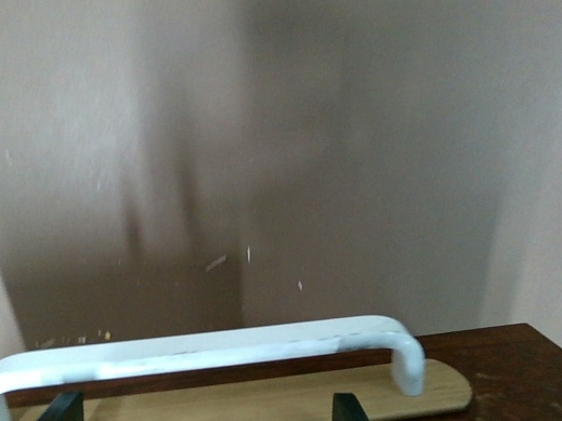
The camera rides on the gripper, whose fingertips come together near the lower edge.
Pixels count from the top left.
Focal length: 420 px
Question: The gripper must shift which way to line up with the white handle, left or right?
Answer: left

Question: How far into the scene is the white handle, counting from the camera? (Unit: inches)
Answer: 6.3

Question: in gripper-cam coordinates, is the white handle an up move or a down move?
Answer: up

